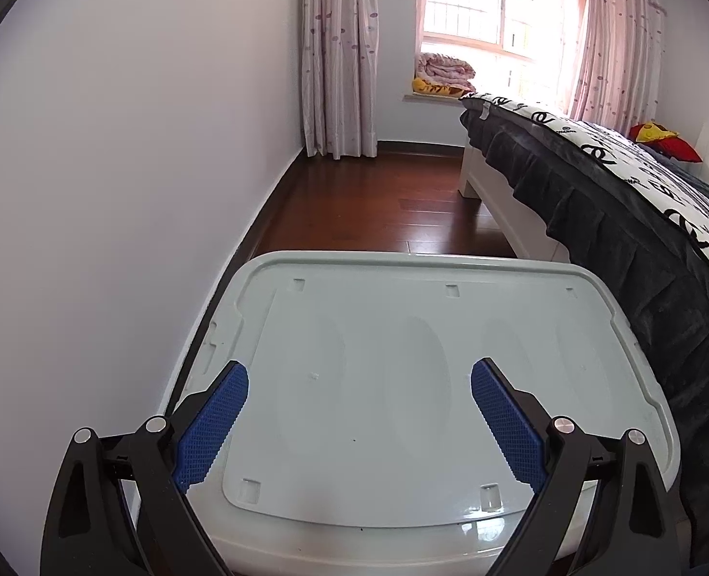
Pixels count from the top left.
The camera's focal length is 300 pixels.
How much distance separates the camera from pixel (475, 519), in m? 0.191 metres
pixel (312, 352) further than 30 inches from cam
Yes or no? No
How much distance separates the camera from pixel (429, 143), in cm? 188.6 centimetres
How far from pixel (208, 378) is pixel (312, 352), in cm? 12.9 centimetres
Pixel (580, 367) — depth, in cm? 30.3 centimetres
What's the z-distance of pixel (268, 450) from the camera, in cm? 25.0 centimetres
